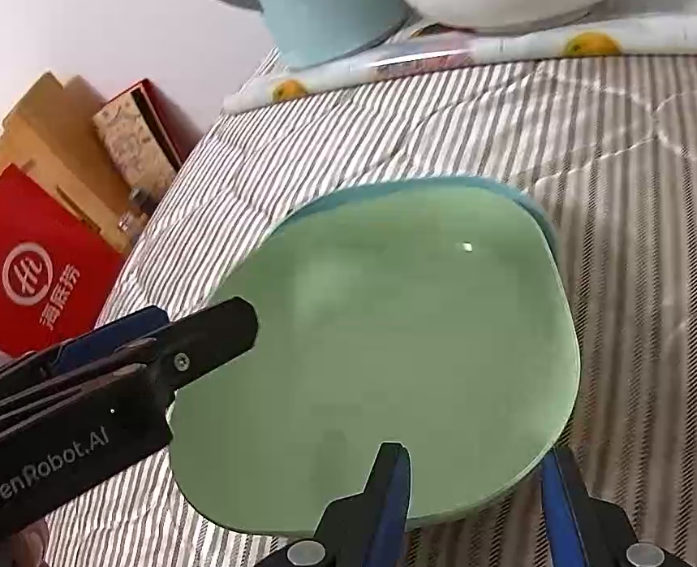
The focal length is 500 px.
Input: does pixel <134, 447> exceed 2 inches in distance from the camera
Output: yes
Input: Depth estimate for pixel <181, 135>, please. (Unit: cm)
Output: approx. 78.4 centimetres
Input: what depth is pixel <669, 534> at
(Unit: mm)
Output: approx. 123 millimetres
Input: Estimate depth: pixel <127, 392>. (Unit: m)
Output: approx. 0.101 metres
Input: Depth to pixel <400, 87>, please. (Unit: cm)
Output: approx. 35.6 centimetres
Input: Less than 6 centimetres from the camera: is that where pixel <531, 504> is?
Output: no
